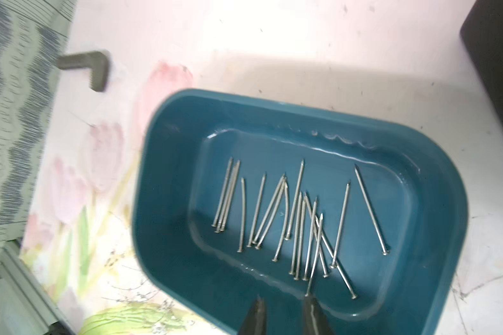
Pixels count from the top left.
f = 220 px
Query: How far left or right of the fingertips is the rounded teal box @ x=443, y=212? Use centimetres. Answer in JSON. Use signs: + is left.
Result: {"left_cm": -9.3}
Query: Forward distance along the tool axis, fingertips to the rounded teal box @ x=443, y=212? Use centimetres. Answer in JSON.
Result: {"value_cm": 4.4}
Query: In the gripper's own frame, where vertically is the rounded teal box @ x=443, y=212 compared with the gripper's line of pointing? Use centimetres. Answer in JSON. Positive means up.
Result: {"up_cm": 2.0}
